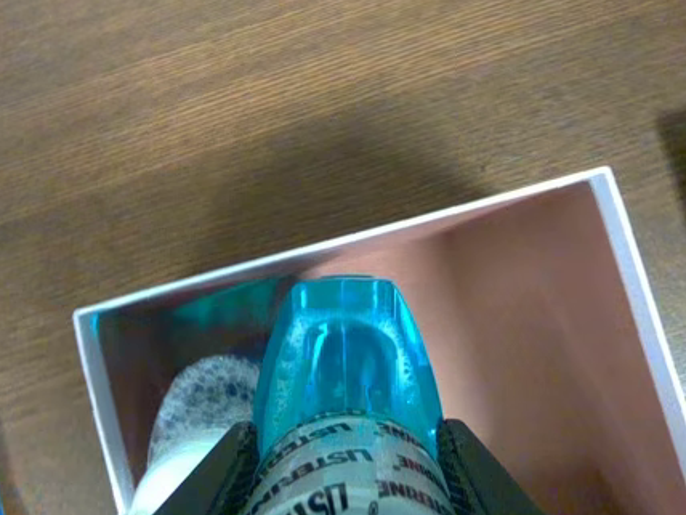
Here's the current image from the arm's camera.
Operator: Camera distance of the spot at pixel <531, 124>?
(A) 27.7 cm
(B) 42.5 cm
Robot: A
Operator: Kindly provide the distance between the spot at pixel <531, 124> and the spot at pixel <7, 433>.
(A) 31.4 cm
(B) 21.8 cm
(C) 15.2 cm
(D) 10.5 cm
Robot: A
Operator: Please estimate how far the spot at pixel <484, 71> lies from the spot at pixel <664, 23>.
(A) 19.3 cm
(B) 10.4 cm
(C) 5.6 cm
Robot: B
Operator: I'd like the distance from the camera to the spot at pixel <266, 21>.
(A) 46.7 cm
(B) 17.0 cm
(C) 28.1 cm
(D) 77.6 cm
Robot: C
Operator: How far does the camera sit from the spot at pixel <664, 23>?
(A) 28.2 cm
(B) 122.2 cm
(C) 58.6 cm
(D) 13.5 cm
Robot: A
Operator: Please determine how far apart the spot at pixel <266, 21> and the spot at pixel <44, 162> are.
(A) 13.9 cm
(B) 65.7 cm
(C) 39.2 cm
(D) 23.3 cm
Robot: A
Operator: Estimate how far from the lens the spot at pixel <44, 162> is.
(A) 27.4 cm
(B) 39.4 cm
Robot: A
